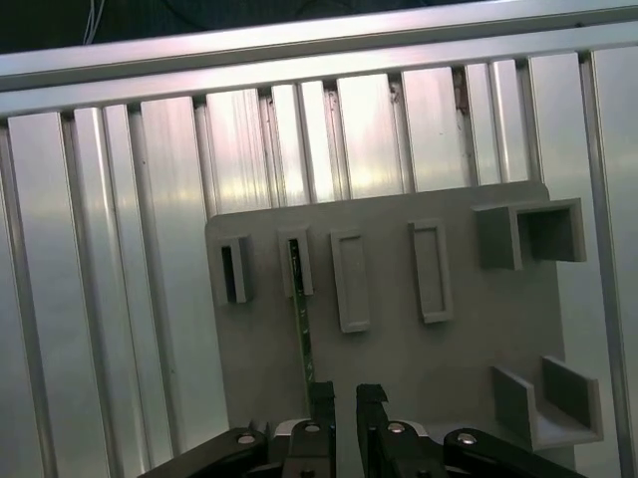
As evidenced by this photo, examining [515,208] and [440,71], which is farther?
[440,71]

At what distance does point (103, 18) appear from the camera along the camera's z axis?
103.4cm

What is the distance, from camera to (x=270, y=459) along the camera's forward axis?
0.347 ft

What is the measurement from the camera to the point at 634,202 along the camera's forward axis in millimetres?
244

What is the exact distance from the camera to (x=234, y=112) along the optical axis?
0.779 feet

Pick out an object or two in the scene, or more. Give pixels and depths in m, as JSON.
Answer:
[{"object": "memory stick", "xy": [303, 320], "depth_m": 0.228}]

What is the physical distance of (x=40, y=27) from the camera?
1049 mm

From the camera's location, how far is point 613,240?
0.800 feet

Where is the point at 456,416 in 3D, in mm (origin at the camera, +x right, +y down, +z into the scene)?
(84, 104, 236)

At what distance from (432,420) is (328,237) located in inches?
5.00

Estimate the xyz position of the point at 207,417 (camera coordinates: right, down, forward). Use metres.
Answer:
(-0.067, 0.106, 0.240)

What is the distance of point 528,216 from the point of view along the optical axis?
232 millimetres

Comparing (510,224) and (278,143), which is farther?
(278,143)

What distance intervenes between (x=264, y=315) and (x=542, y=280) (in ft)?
0.55

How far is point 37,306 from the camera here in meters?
0.24

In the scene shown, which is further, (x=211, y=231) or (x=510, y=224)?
(x=211, y=231)

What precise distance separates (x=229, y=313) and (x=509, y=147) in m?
0.20

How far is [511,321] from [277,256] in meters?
0.14
